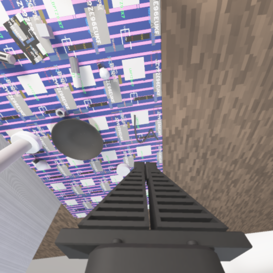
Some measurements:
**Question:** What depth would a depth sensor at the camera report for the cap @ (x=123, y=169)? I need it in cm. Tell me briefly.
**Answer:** That's 49.1 centimetres.

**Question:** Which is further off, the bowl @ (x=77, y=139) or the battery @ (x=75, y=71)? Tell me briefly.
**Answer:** the bowl

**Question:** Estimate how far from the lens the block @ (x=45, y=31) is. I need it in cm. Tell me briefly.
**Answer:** Estimated at 25.0 centimetres.

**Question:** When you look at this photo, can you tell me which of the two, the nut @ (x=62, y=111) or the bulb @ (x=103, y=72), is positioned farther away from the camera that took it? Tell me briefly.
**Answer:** The farther one is the nut.

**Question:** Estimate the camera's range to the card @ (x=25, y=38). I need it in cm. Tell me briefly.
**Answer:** Around 27.0 centimetres.

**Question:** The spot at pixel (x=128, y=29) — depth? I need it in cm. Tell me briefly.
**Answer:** About 27.2 centimetres from the camera.

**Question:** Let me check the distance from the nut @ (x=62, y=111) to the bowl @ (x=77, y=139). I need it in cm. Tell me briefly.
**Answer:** About 11.5 centimetres, straight-line.

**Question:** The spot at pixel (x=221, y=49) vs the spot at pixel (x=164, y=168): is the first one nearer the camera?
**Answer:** Yes.

